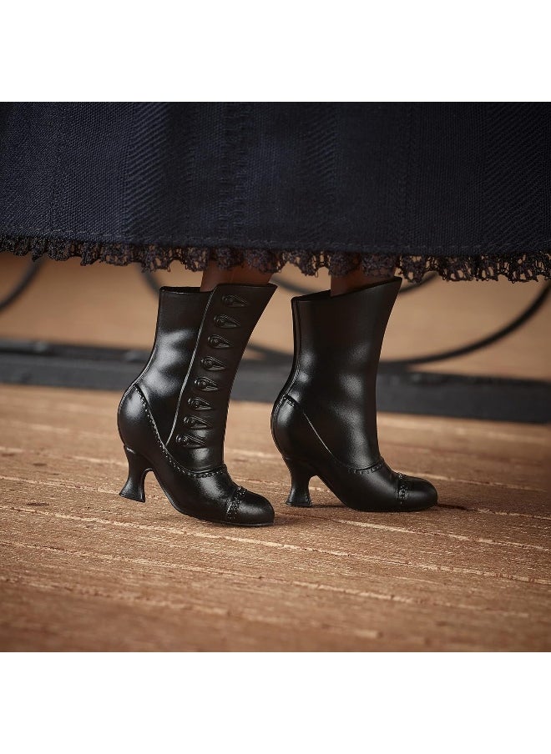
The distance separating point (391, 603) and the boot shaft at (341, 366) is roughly 5.2cm.
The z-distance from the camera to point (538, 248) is 18.7cm.
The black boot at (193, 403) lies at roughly 19.5cm from the camera.
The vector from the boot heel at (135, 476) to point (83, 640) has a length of 5.0cm.
